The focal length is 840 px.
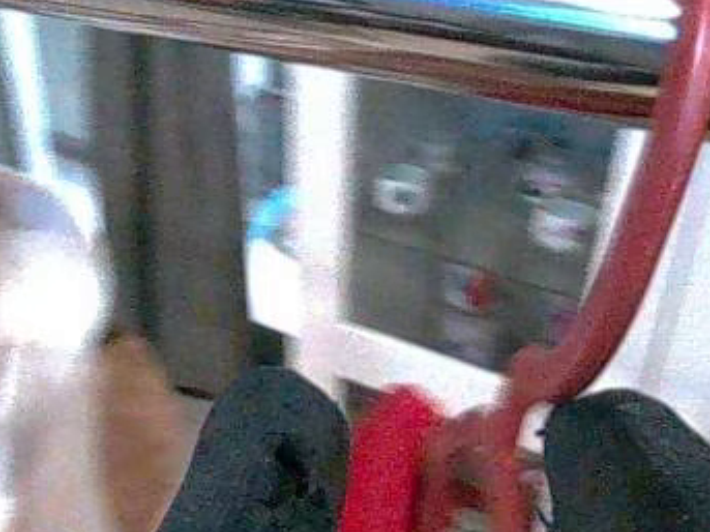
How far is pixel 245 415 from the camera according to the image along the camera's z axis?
0.083 meters

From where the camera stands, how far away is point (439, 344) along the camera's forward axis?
881 millimetres

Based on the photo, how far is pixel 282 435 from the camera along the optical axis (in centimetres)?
8.1

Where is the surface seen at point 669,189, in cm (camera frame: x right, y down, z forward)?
(3.3, -0.8, 8.7)

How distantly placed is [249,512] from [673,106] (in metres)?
0.058

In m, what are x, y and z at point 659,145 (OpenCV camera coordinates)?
(0.032, -0.012, 0.087)

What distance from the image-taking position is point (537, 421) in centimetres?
10.2

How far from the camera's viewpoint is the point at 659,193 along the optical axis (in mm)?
87

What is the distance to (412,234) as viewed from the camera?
2.828 ft

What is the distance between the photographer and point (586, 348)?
9.5 cm

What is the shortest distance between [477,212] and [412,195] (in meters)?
0.067

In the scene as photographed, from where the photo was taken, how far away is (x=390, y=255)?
0.871 meters
